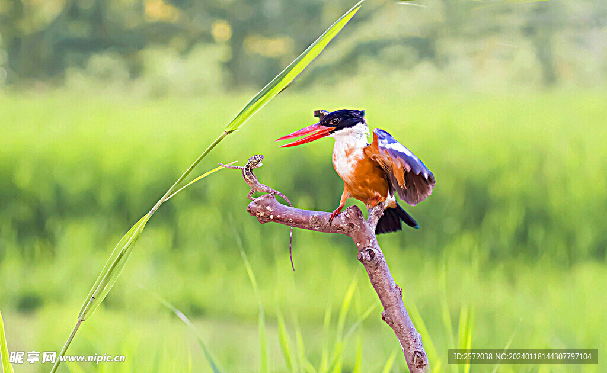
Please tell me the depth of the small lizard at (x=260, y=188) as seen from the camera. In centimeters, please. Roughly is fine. 65 centimeters.
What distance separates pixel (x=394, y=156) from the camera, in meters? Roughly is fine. 0.64 meters.
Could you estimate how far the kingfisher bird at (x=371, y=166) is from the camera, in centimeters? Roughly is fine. 67 centimeters.
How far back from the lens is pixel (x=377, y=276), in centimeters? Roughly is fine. 66 centimeters.
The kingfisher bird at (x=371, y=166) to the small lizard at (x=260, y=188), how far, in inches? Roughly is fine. 6 inches.
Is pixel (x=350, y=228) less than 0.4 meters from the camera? Nope.
